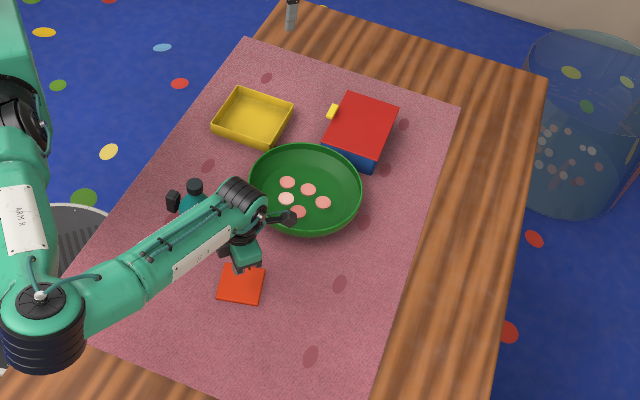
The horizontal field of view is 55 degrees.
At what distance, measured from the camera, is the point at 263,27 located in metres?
1.798

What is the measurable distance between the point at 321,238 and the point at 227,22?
201.1cm

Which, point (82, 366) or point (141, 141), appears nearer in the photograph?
point (82, 366)

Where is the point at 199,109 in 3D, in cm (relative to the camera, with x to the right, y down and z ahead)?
(-30.5, -22.9, 155.4)

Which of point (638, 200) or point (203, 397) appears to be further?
point (638, 200)

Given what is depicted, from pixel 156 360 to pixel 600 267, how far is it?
6.128ft

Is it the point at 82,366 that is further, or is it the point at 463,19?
the point at 463,19

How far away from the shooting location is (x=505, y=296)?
4.332ft

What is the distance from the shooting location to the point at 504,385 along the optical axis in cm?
203.2

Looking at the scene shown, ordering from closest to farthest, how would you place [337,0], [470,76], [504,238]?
[504,238] < [470,76] < [337,0]

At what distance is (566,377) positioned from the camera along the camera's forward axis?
207.6 centimetres

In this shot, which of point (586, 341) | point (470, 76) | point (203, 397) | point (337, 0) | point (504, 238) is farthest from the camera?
point (337, 0)

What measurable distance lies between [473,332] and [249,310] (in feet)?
1.507

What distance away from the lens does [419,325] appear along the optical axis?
1.252 m

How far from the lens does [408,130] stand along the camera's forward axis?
1596 millimetres

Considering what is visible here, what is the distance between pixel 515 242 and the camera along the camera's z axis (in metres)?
1.415

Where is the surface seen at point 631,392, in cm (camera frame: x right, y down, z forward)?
(105.2, 65.0, 207.0)

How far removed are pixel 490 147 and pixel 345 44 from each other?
526 millimetres

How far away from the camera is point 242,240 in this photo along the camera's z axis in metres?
1.070

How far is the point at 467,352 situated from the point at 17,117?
0.929 m

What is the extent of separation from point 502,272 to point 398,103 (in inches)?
21.69

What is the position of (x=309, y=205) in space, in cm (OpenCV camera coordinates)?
(-2.4, 1.3, 140.5)

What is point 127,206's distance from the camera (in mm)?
1344
